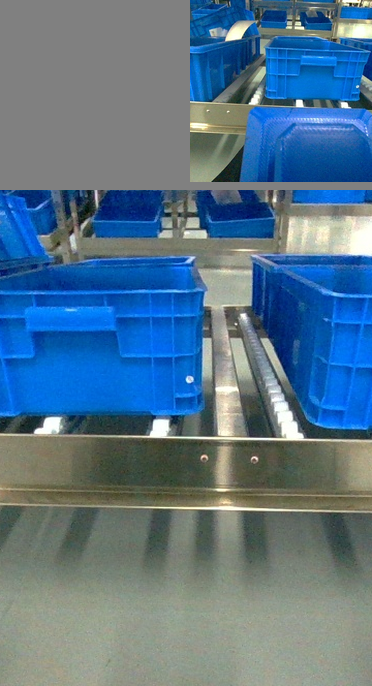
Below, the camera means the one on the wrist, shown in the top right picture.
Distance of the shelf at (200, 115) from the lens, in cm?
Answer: 46.0 centimetres
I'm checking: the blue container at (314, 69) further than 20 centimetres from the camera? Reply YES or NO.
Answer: YES
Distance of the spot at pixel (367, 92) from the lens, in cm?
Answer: 62.3 centimetres
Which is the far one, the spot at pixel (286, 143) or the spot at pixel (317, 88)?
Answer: the spot at pixel (317, 88)
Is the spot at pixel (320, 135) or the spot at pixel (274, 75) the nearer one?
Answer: the spot at pixel (320, 135)
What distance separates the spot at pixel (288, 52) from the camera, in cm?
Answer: 46.5 centimetres
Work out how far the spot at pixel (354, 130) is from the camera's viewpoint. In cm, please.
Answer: 7.2 centimetres
